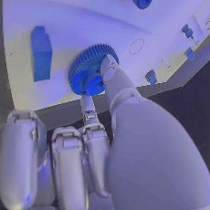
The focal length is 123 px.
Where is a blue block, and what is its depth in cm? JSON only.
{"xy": [40, 53], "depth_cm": 5.9}
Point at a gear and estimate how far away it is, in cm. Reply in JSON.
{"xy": [90, 69], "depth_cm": 11.9}
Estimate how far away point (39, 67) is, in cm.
6.4
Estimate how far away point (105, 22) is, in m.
0.10
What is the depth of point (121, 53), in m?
0.15
